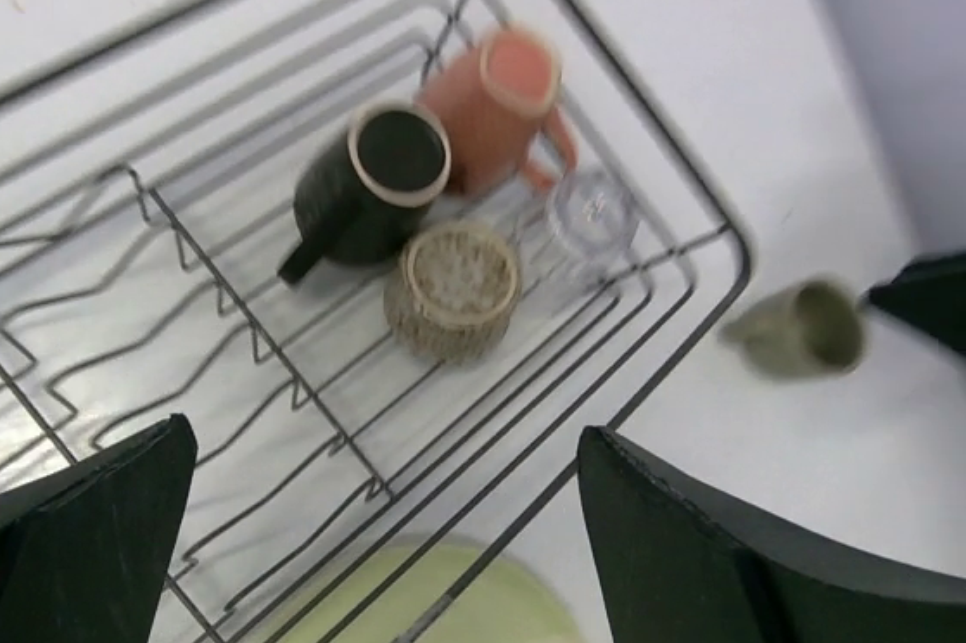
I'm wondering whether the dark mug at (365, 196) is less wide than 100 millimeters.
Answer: yes
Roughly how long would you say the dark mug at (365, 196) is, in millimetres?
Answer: approx. 107 millimeters
